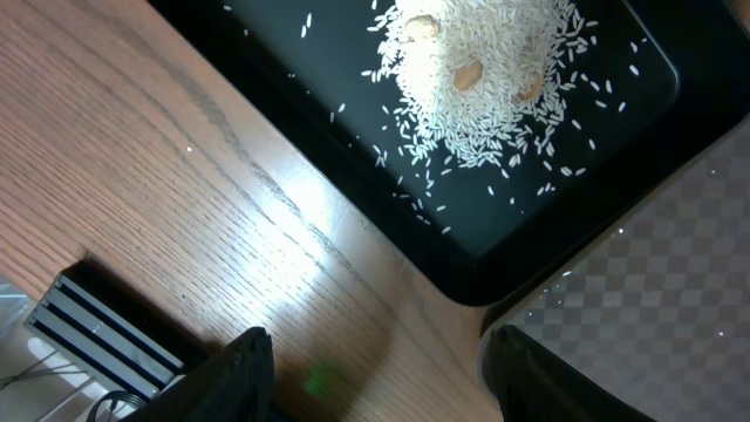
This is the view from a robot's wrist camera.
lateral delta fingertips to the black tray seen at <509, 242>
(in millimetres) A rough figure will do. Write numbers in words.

Eighty-four millimetres to the right

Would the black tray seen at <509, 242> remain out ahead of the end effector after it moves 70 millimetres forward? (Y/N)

Y

